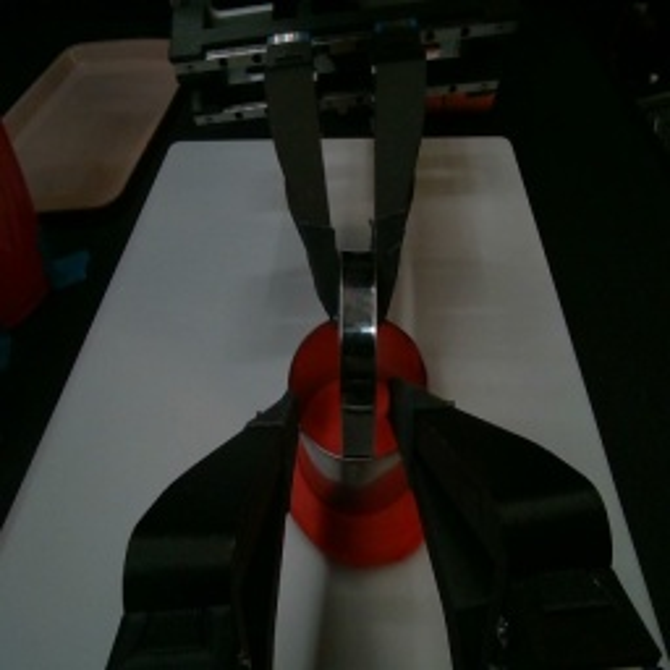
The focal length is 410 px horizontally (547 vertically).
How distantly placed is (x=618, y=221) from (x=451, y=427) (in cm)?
22.1

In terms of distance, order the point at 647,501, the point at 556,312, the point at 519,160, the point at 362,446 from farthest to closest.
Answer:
the point at 519,160
the point at 556,312
the point at 647,501
the point at 362,446

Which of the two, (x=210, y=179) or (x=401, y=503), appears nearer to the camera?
(x=401, y=503)

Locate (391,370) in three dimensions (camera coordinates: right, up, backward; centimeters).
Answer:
(2.0, -0.9, -14.5)

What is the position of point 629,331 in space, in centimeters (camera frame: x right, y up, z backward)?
(15.1, 0.2, -20.8)

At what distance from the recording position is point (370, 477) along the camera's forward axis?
144 mm

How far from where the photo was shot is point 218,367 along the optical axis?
0.700ft

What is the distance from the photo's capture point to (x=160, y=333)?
22.8 cm

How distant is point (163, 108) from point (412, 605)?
1.094ft

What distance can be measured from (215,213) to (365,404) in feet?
0.644

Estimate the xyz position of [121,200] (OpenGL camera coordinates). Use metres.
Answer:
(-0.151, 0.072, -0.287)

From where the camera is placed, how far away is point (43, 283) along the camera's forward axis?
241 millimetres

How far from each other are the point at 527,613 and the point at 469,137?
0.947 ft

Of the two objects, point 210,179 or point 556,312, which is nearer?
point 556,312

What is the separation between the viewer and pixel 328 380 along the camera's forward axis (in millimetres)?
148

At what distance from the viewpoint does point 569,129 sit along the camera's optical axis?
1.002ft

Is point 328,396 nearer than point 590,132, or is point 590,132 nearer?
point 328,396

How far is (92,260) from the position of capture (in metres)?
0.263

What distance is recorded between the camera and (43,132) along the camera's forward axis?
345 mm

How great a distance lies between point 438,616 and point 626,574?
7.2 cm

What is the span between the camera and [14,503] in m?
0.182

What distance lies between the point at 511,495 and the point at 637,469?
5.43 inches

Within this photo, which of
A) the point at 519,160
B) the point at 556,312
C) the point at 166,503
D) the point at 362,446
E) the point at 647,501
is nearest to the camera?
the point at 166,503
